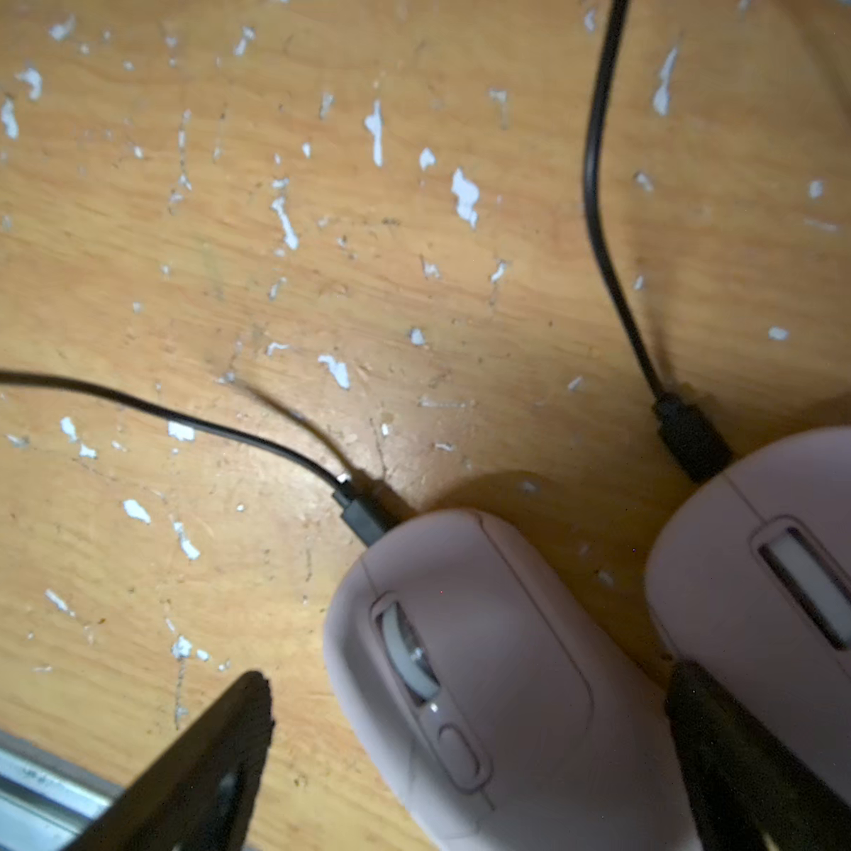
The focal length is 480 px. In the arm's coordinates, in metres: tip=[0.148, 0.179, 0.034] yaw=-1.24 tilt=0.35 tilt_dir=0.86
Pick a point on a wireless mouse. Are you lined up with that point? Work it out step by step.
Wireless mouse: at (504, 713)
Going straight down, the gripper lands at: (483, 697)
Gap right in the image ≈ 0.005 m
Gap up in the image ≈ -0.001 m
Image right, in the arm's axes = (cos(yaw), sin(yaw)) = (cos(-1.24), sin(-1.24)) = (0.325, -0.946)
Image up, in the arm's axes = (-sin(yaw), cos(yaw)) = (0.946, 0.325)
Move = gap right · image right + gap up · image up = 0.005 · (0.325, -0.946) + (-0.001) · (0.946, 0.325) = (0.001, -0.005) m
Goal = tip + move = (0.148, 0.179) + (0.001, -0.005) = (0.149, 0.174) m
Length of the move = √(0.001² + (-0.005)²) = 0.005 m
Lined up (within 0.02 m)? 0.005 < 0.02, so yes
